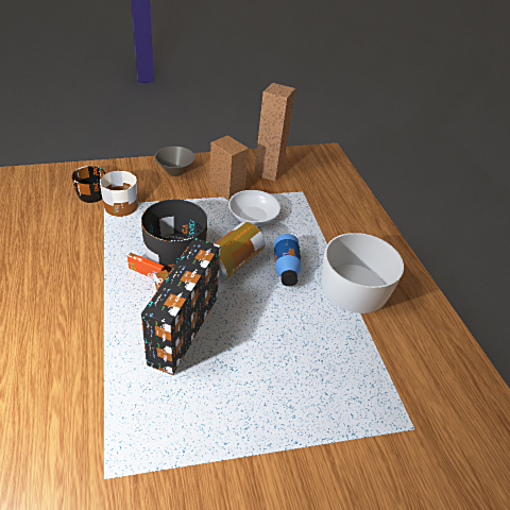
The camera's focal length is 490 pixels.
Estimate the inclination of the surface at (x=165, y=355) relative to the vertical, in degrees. 0°
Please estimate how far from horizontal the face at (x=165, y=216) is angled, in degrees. 88°
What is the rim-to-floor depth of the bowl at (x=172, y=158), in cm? 4.0 centimetres
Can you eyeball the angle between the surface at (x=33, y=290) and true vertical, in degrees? 90°
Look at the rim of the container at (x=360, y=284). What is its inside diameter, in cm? 13.2 centimetres
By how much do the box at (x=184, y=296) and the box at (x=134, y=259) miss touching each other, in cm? 6.0 centimetres
